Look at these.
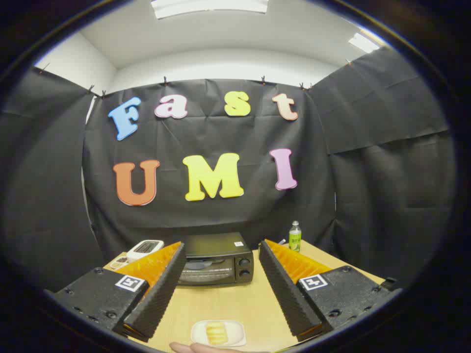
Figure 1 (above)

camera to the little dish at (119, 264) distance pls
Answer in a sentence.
Along the camera's viewing axis, the little dish at (119, 264) is 518 mm out.

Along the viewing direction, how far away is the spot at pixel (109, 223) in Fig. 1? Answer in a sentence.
Along the camera's viewing axis, the spot at pixel (109, 223) in Fig. 1 is 746 mm out.

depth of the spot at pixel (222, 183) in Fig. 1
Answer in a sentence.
The spot at pixel (222, 183) in Fig. 1 is at a depth of 941 mm.

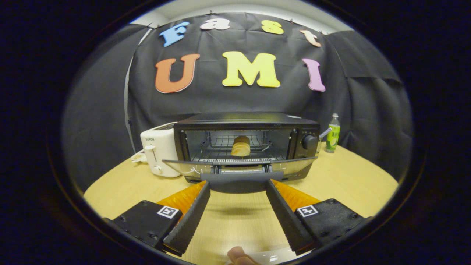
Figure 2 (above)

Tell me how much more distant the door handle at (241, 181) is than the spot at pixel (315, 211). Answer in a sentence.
Relative to the spot at pixel (315, 211), the door handle at (241, 181) is further back by 84 mm.

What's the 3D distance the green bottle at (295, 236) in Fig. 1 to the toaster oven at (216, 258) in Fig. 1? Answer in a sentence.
The green bottle at (295, 236) in Fig. 1 and the toaster oven at (216, 258) in Fig. 1 are 402 mm apart.

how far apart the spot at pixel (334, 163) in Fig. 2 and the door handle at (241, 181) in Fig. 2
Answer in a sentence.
distance from the spot at pixel (334, 163) in Fig. 2 to the door handle at (241, 181) in Fig. 2 is roughly 398 mm

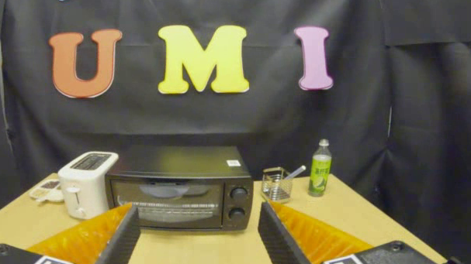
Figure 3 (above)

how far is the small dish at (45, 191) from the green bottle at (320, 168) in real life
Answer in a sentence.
From the green bottle at (320, 168) to the small dish at (45, 191) it is 840 mm.

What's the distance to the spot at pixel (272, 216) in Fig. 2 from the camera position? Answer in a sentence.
The estimated depth of the spot at pixel (272, 216) in Fig. 2 from the camera is 165 mm.

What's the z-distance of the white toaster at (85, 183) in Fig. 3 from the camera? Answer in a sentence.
The scene depth at the white toaster at (85, 183) in Fig. 3 is 499 mm.

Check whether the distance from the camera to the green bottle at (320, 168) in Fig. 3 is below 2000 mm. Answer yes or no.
Yes.

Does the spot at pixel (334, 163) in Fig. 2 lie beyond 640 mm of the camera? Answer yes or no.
No.

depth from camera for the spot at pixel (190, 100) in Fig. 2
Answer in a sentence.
Looking through the camera, the spot at pixel (190, 100) in Fig. 2 is about 596 mm away.

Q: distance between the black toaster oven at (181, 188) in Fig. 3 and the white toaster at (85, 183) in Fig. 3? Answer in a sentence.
The vector from the black toaster oven at (181, 188) in Fig. 3 to the white toaster at (85, 183) in Fig. 3 has a length of 225 mm.

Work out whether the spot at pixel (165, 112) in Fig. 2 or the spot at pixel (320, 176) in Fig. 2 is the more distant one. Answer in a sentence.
Of the pair the spot at pixel (165, 112) in Fig. 2 and the spot at pixel (320, 176) in Fig. 2, the one farther out is the spot at pixel (165, 112) in Fig. 2.

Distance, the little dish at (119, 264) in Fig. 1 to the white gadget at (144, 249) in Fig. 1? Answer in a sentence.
The white gadget at (144, 249) in Fig. 1 lies at a distance from the little dish at (119, 264) in Fig. 1 of about 238 mm.

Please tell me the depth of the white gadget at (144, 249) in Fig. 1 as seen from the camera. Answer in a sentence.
The depth of the white gadget at (144, 249) in Fig. 1 is 534 mm.

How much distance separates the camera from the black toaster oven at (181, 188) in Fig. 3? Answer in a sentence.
Looking through the camera, the black toaster oven at (181, 188) in Fig. 3 is about 514 mm away.

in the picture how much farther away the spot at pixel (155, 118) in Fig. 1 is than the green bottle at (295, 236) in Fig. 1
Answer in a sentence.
Measured from the camera, the spot at pixel (155, 118) in Fig. 1 sits behind the green bottle at (295, 236) in Fig. 1 by 303 mm.

